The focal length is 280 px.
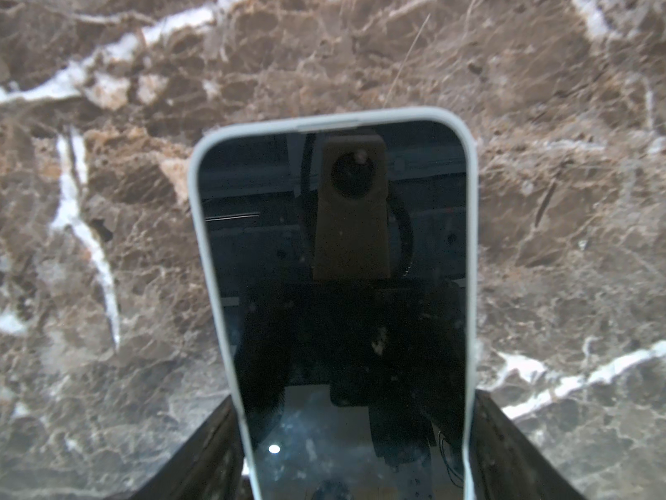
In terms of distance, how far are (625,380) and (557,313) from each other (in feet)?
0.132

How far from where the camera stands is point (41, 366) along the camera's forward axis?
111 mm

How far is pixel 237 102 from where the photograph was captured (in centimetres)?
9.9

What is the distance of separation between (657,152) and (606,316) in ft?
0.200

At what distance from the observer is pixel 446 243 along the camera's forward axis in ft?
0.316

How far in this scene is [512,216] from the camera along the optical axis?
98mm

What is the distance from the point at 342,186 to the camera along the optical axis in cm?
9.5

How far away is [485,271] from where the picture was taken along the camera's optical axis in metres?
0.101

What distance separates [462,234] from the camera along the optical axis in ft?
0.318

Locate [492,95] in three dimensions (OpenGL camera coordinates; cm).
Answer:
(5.7, 5.2, -9.5)

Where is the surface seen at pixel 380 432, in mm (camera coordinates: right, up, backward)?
(18, -62, -100)

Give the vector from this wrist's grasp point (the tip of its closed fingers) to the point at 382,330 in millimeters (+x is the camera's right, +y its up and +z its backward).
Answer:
(10, 23, -3)

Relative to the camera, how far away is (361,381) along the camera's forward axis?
99 millimetres

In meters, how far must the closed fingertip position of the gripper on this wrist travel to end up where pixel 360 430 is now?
0.013

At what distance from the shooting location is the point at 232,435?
0.085 meters

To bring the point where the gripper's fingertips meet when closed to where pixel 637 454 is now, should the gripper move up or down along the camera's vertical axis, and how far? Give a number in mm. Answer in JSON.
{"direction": "down", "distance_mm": 30}

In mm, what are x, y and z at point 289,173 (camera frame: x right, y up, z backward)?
(-15, 25, -99)

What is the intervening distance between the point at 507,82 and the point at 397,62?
0.131 feet

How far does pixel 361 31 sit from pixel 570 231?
0.102 metres

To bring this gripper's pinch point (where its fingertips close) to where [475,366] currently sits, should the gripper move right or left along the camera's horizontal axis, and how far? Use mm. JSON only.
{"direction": "right", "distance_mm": 48}

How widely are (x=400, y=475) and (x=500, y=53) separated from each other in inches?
5.79
